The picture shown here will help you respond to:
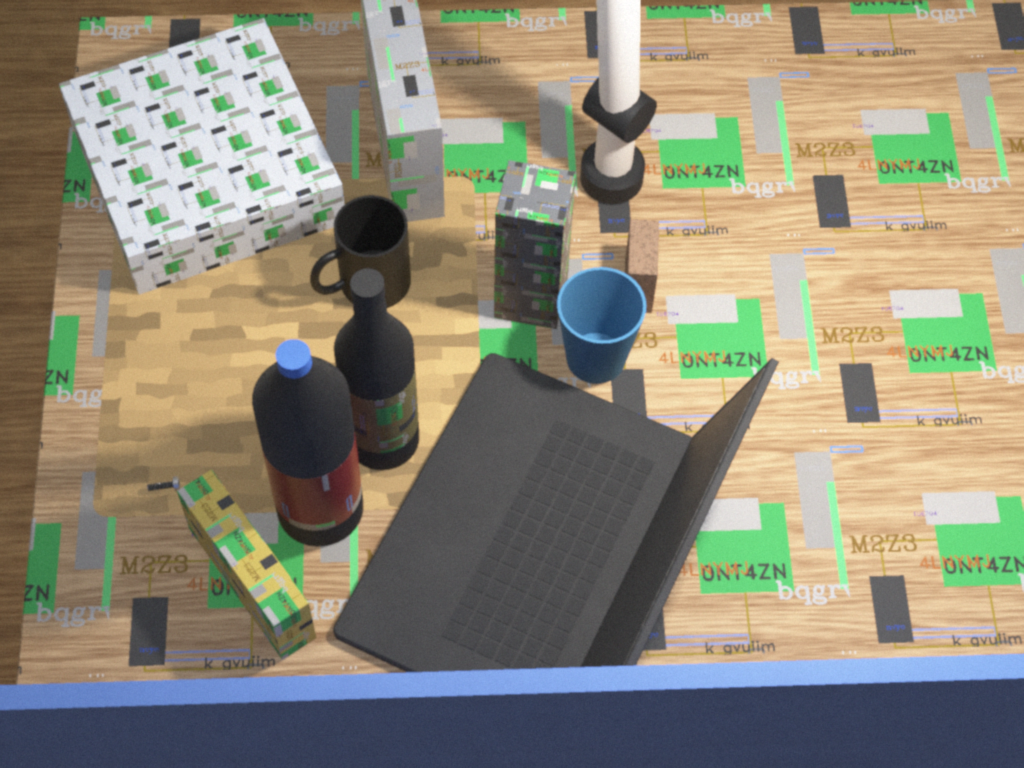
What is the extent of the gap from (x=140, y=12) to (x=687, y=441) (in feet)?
5.68

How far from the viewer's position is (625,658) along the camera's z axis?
1.57 m

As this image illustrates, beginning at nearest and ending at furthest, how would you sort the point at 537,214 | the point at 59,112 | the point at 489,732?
the point at 489,732
the point at 537,214
the point at 59,112

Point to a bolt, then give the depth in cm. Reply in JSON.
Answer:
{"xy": [165, 485], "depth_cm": 186.4}

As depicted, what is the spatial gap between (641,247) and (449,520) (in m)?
0.35

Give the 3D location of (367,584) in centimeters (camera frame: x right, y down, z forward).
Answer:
(-14.2, 19.7, 181.4)

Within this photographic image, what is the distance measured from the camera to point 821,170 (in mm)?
2077

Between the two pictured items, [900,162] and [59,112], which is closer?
[900,162]

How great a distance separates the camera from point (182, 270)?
6.492ft

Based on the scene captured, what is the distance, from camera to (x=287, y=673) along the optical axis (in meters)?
1.78

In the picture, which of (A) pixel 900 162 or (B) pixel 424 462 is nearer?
(B) pixel 424 462

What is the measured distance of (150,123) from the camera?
200.1cm

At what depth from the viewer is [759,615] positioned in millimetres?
1817

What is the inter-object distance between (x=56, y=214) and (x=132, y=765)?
165.0cm

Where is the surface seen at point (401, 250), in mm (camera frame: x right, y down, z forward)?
(-114, -138, 1907)

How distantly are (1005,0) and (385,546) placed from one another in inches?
39.88

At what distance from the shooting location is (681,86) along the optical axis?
2.13 metres

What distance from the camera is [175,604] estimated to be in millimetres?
1814
